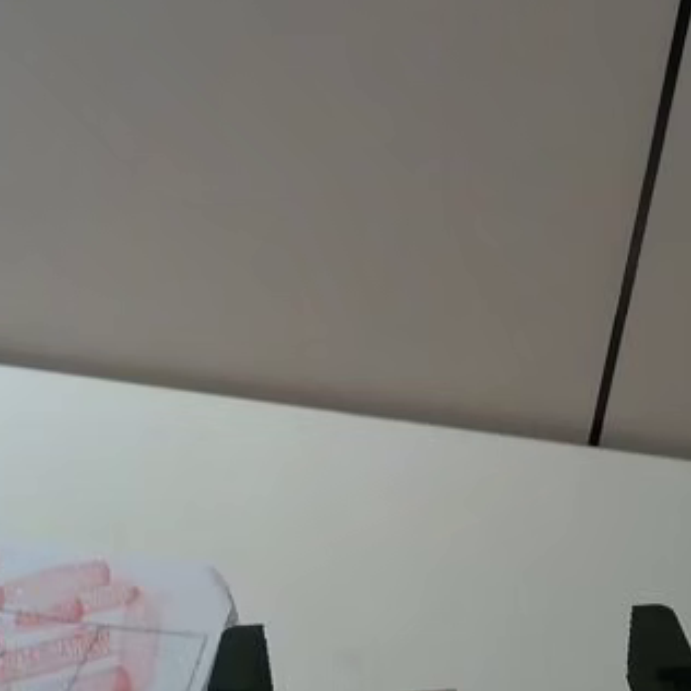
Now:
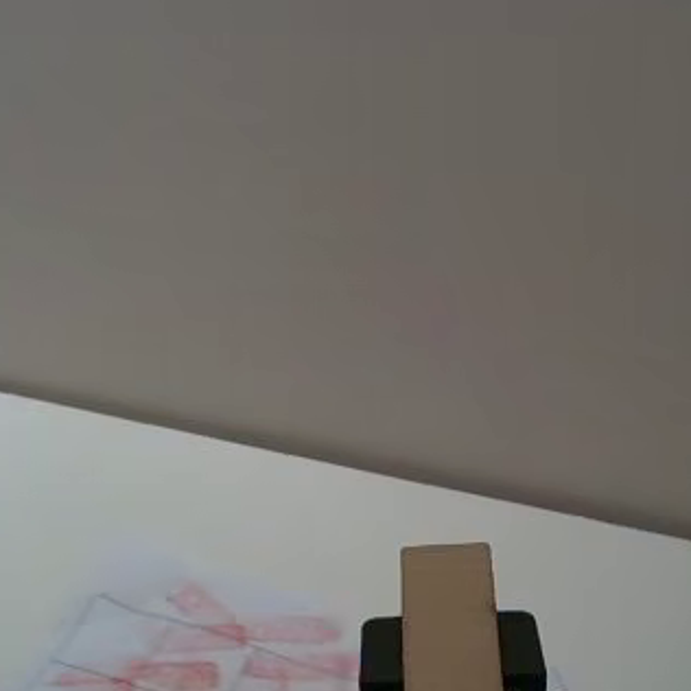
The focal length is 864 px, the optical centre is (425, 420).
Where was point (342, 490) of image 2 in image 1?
[28, 410]
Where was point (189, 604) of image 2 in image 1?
out of view
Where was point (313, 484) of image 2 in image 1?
out of view
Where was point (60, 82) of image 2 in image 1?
out of view
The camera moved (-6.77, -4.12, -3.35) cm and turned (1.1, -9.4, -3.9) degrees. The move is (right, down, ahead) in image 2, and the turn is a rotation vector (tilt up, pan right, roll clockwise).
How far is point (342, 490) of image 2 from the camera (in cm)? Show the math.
Match in image 1: (28, 410)
Lens distortion: small
Corrected for the turn = (28, 410) rotated by (-1.1, 9.4, 3.9) degrees = (190, 406)
Parallax in x = 190 - 342 = -152 px
Pixels from centre = 190 - 425 = -235 px
Depth = (focal length * move right - pixels from centre * move ahead) / parallax = (864 * (-6.77) - (-235) * (-3.35)) / (-152) = (-5849.28 - 787.25) / (-152) = -6636.53 / (-152) = 43.7 cm
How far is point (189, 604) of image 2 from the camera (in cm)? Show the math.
Match in image 1: out of view, so can't triangulate
Depth by eye ~ 37.5 cm
